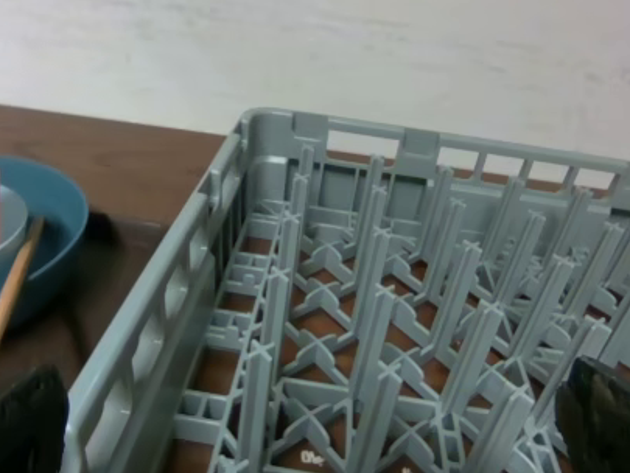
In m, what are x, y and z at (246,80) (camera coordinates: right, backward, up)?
(-0.079, -0.575, 0.181)

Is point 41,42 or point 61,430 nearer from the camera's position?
point 61,430

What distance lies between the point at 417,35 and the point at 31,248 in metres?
0.430

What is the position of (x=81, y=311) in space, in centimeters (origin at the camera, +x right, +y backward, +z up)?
(-15.4, -33.2, -5.0)

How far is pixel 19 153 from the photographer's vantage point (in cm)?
51.4

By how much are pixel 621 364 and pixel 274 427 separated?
0.246m

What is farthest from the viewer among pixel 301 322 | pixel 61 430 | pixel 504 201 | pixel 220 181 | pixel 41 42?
pixel 41 42

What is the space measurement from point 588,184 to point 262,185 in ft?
1.372

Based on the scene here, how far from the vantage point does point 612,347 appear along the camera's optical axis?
0.318 m

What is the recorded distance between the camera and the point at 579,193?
42.4 centimetres

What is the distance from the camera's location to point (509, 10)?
520mm

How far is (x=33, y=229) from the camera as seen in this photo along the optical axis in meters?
0.327

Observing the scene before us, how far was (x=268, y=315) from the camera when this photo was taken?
0.273 meters

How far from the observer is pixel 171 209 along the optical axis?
45.8cm

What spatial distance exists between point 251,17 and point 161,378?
42.9 centimetres

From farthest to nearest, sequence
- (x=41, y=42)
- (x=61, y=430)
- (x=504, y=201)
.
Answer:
(x=41, y=42), (x=504, y=201), (x=61, y=430)

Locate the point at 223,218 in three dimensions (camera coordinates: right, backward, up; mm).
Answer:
(-61, -332, 12)

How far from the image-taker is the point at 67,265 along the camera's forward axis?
1.023 feet

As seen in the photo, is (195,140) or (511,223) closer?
(511,223)

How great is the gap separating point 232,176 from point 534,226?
21.1 cm

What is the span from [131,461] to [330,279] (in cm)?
21.5

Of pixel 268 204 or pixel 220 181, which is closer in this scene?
pixel 220 181

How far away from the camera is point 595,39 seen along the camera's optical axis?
20.84 inches
